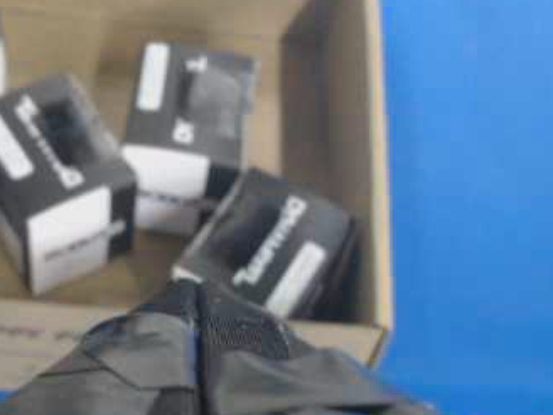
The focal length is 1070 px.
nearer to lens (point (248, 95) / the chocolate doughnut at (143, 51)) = Chocolate doughnut not visible.
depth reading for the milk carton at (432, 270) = No milk carton in view.
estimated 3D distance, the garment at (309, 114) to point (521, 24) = Can't see any garment.
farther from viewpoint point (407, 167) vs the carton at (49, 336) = Point (407, 167).
